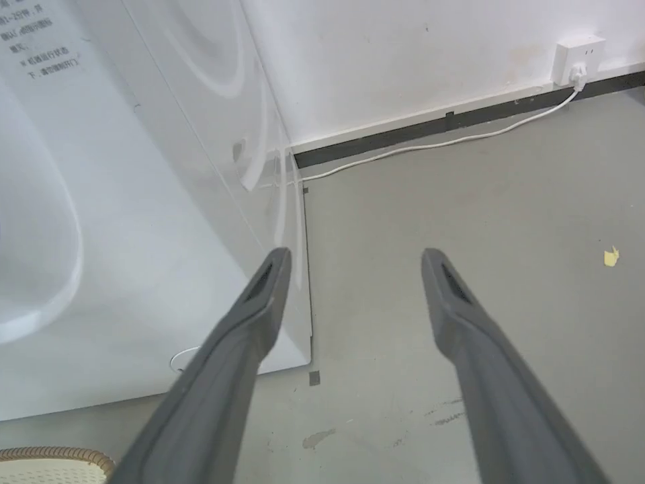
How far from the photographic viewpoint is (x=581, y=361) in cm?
41.8

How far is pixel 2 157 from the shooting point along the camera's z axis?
255 mm

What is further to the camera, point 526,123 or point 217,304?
point 526,123

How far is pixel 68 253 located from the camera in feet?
1.018

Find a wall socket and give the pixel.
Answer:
(578, 54)

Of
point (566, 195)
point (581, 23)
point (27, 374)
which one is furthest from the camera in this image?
point (581, 23)

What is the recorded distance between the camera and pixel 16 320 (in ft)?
1.223

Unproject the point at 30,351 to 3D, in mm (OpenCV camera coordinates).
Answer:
(-340, 127, 393)

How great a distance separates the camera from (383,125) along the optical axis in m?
0.845

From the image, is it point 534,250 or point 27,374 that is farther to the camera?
point 534,250

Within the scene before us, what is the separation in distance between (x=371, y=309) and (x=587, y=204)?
18.46 inches

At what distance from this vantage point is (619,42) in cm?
74.7

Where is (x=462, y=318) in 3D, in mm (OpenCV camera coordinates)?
(38, 20, 85)

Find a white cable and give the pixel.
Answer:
(437,145)

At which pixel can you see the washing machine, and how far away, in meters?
(120, 202), 0.263 meters

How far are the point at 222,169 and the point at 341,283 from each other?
0.340 m

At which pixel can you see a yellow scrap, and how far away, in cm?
(611, 256), 51.5 cm

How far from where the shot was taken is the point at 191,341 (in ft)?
1.326

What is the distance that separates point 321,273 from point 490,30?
64.7 centimetres

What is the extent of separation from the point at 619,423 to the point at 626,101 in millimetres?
822

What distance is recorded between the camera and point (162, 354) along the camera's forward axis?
420 mm
